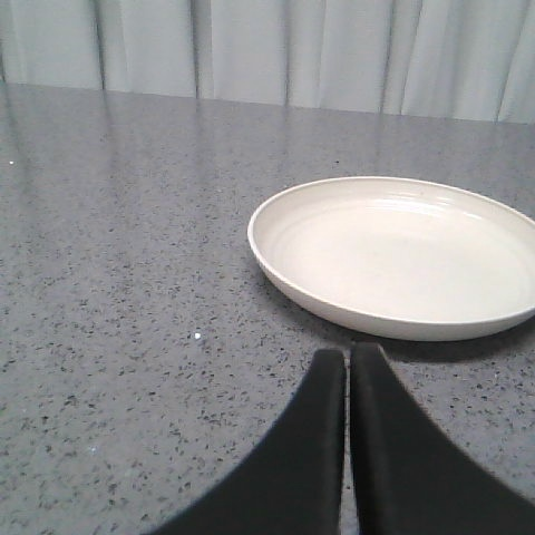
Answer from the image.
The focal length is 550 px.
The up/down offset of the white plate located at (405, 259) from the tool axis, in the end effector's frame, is 0.071 m down.
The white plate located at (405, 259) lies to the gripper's right.
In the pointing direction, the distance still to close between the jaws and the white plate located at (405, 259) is 0.234 m.
